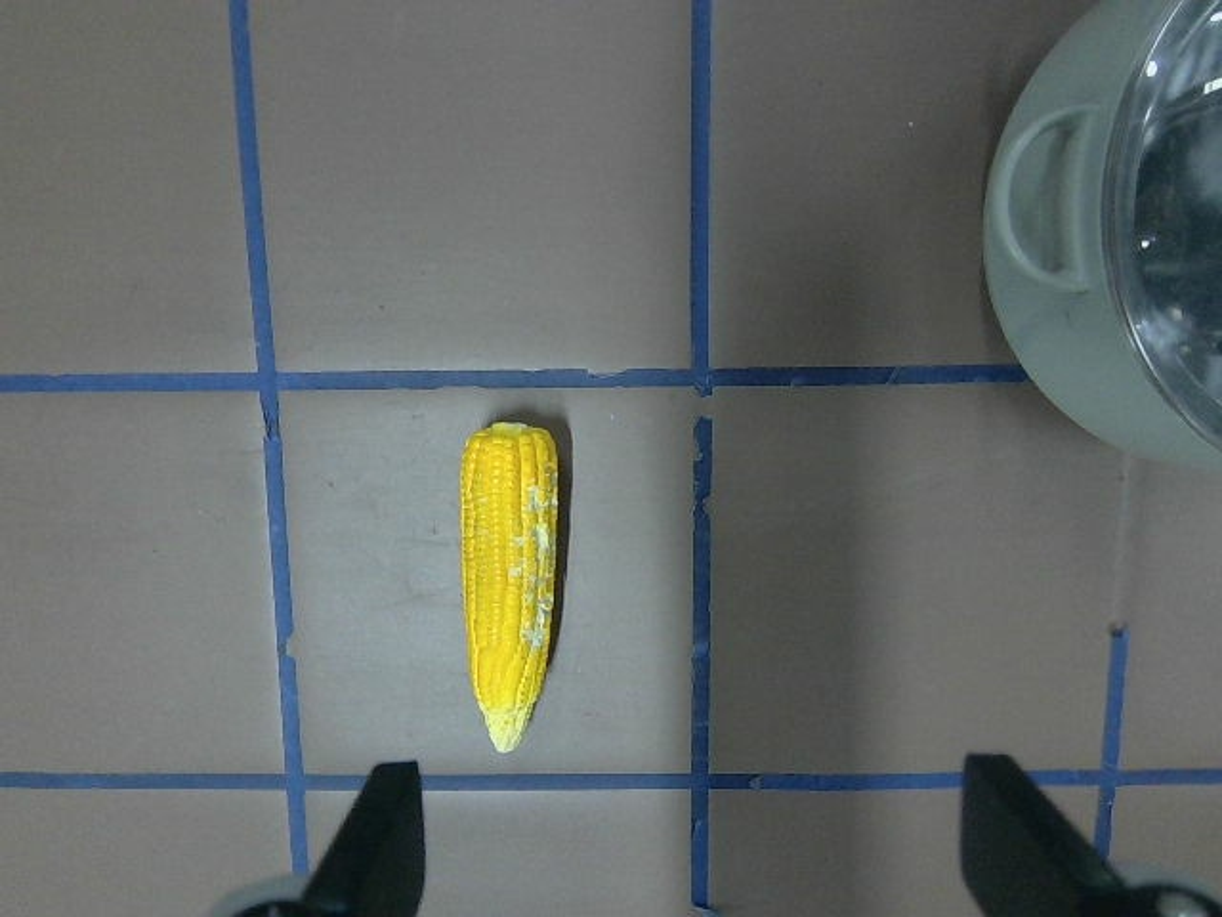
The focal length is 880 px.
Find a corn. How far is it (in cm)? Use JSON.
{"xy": [510, 467], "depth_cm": 44.8}
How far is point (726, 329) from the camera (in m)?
0.479
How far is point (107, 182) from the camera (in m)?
0.470
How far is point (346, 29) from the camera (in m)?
0.456
